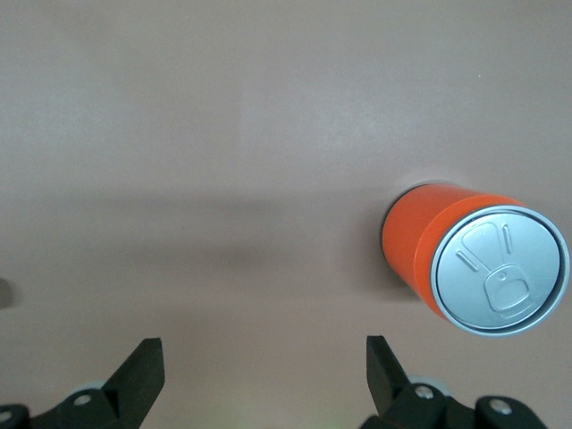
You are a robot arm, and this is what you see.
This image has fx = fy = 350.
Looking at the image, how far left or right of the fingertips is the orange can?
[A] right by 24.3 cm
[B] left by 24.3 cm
A
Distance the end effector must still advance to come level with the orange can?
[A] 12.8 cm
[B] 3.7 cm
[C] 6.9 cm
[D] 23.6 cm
D
